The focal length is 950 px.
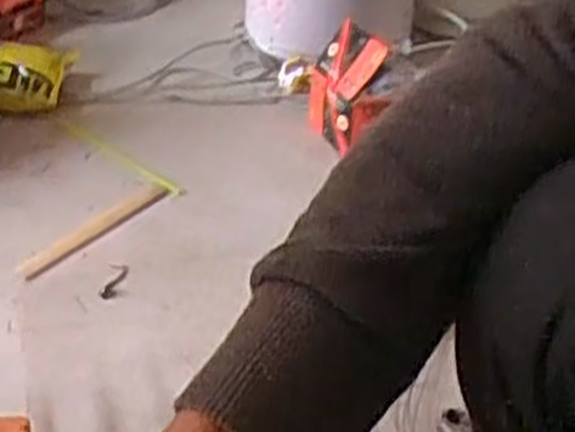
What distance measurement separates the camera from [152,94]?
137.6 cm

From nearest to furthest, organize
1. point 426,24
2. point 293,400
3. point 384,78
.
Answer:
1. point 293,400
2. point 384,78
3. point 426,24

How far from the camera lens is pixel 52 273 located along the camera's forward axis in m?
1.003

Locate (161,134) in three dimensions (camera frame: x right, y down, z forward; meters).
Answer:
(-0.169, -0.109, 1.264)

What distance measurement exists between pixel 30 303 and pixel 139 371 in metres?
0.178

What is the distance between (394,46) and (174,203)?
33.6 cm

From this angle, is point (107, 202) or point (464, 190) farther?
point (107, 202)

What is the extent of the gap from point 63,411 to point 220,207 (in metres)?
0.363

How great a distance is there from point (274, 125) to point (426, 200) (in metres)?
1.016

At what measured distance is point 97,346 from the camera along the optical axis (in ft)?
2.826

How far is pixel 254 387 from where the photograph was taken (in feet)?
0.936

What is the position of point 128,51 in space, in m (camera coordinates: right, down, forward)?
(-0.241, -0.248, 1.435)

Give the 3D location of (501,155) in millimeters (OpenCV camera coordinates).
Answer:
(67, -19, 309)

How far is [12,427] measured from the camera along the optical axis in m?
0.653

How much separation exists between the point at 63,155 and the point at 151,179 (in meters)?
0.128

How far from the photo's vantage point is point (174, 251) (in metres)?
1.000

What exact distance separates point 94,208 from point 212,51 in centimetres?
46.2

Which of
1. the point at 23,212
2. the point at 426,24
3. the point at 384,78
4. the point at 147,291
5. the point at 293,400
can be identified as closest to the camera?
the point at 293,400

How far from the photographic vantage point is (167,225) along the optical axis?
1055mm

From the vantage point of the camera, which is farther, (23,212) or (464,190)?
(23,212)

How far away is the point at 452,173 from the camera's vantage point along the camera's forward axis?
30.7cm

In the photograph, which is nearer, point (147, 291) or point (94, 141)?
point (147, 291)

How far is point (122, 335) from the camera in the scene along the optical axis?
872 millimetres
